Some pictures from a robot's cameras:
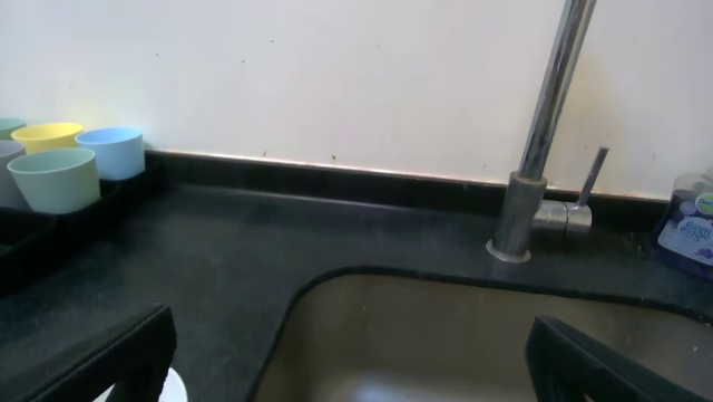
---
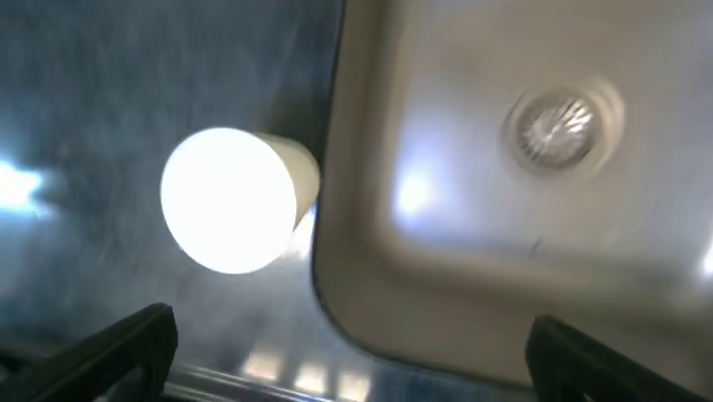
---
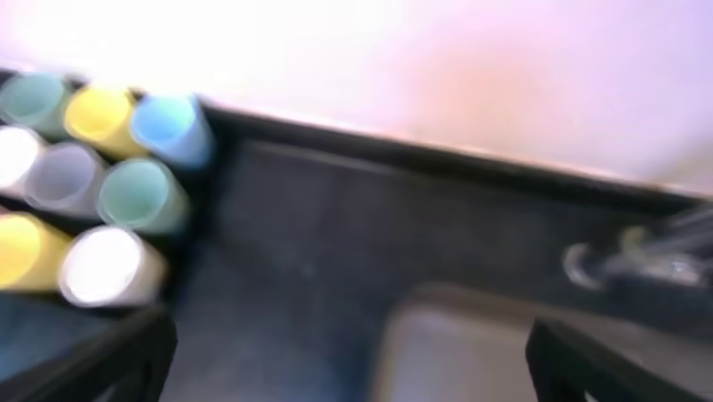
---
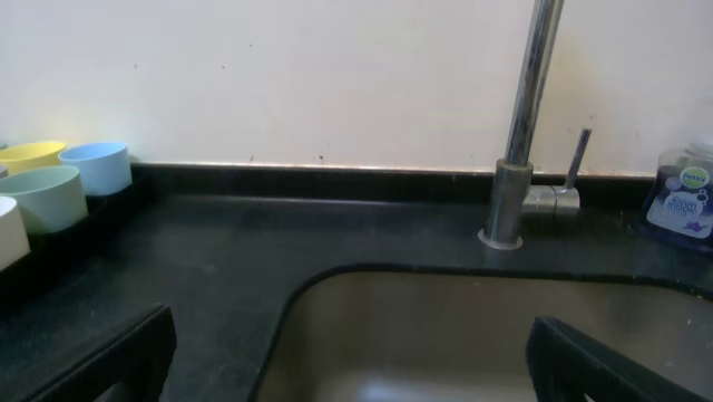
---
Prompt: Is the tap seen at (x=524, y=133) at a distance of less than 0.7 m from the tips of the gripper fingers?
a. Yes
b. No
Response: a

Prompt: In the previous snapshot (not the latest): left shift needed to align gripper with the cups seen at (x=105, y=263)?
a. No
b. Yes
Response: b

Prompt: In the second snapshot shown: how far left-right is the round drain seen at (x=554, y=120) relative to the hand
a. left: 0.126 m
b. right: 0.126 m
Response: b

